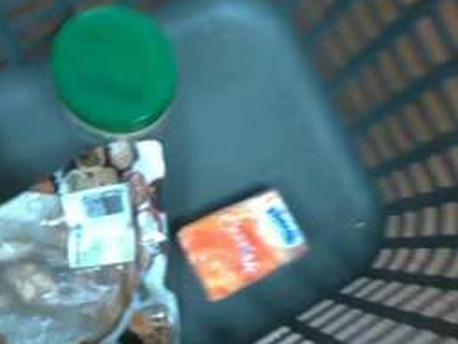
Question: If this photo were rotated a quarter turn clockwise, which part would the smooth green plastic lid end up in, bottom or top?
Answer: Top.

Question: To back away from the smooth green plastic lid, should the gripper move toward the left or right side of the image?
Answer: Right.

